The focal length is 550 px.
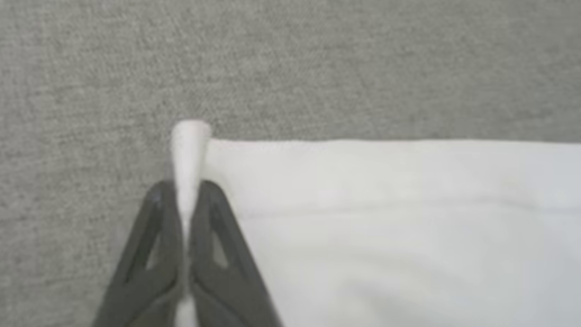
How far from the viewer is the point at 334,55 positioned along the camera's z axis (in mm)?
142

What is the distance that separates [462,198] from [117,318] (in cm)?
8.2

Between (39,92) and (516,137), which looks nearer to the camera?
(39,92)

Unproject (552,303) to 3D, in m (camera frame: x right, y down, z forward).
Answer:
(0.050, 0.027, 0.118)

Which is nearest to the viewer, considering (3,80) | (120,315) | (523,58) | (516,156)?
(120,315)

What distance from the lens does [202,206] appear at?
95 millimetres

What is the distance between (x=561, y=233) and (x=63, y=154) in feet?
0.347

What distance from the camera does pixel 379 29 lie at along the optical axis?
15.2 cm

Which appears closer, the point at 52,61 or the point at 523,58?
the point at 52,61

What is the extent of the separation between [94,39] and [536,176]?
4.16 inches

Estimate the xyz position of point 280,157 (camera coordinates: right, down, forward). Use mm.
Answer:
(-2, -1, 120)

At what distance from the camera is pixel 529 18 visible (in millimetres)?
173

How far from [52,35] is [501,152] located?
0.108 m

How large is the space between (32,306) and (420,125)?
0.095 m

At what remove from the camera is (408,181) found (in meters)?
0.125

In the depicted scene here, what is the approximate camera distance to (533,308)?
11.6cm

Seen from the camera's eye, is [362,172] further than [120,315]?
Yes

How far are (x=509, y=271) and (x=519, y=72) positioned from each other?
6.3 cm

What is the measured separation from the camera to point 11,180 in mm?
100

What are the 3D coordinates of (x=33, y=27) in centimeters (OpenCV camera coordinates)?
(-6.0, -3.2, 11.9)

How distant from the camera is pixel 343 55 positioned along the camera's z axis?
0.469 ft

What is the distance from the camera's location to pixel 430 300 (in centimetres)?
11.0

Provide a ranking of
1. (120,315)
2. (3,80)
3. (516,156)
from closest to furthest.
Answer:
(120,315) < (3,80) < (516,156)
